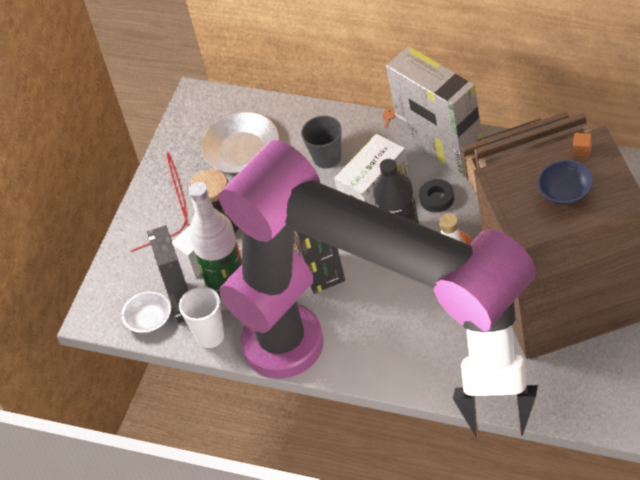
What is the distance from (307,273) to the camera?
3550mm

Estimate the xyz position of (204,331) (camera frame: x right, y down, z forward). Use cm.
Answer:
(-20.1, 15.9, 367.6)

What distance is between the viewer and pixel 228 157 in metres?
3.987

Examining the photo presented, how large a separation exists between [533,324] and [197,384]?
127.7 centimetres

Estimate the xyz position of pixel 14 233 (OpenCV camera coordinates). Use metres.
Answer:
(-0.573, -0.012, 3.954)

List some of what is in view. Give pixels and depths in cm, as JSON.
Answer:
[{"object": "cup", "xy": [203, 316], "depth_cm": 373.4}]

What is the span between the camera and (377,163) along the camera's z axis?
150.99 inches

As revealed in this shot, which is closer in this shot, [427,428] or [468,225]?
[468,225]

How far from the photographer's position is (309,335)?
12.032 feet

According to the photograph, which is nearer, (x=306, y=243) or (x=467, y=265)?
(x=467, y=265)

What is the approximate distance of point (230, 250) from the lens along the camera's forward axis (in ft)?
11.993

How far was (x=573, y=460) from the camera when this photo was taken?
172.12 inches

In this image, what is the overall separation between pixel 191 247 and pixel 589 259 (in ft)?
2.462

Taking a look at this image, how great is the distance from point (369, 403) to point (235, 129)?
26.80 inches

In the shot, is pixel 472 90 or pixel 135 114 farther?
pixel 135 114

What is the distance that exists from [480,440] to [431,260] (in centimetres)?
128.1

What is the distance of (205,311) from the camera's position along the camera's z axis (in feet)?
12.224

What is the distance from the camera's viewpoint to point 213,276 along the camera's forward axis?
3.692m
